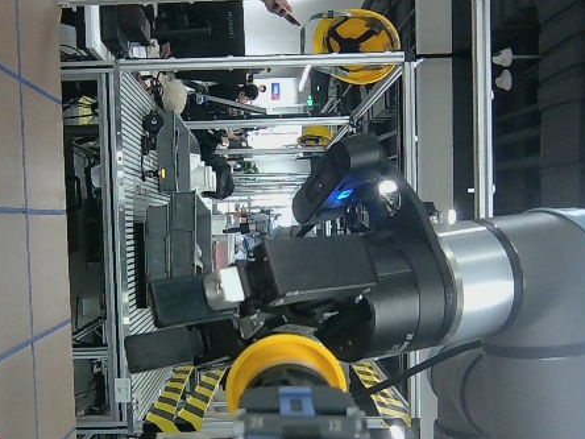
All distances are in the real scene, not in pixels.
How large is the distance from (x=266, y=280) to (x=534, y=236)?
0.182 m

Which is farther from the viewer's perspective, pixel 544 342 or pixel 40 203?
pixel 40 203

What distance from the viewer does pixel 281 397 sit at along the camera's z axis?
0.513 ft

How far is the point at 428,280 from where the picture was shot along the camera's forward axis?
34.6 cm

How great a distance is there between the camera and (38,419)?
1.051 m

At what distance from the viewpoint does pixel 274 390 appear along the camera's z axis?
162 mm

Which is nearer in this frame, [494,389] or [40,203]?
[494,389]

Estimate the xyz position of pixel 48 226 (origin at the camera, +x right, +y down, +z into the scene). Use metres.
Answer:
(-0.472, 0.012, 1.166)

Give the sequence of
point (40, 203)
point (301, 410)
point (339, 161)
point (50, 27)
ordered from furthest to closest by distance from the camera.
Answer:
point (50, 27) → point (40, 203) → point (339, 161) → point (301, 410)

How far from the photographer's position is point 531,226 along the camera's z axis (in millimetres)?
410

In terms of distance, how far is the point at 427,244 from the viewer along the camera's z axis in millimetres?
345

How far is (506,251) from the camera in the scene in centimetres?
38.6

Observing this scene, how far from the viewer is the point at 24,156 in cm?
107.2

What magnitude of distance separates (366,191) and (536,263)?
0.474ft

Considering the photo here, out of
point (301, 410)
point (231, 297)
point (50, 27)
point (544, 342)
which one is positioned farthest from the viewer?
point (50, 27)

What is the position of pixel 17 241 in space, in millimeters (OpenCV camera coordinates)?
(-468, 38, 1025)

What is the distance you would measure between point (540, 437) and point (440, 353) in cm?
8.3

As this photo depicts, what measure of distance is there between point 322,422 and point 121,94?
5.752 ft

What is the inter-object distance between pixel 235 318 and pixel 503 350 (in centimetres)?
19.0

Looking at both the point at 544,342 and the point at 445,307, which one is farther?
the point at 544,342

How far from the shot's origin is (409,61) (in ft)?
6.139

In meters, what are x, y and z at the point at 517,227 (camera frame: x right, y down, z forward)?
(0.144, 0.005, 0.407)

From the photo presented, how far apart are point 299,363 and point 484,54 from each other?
1.242m
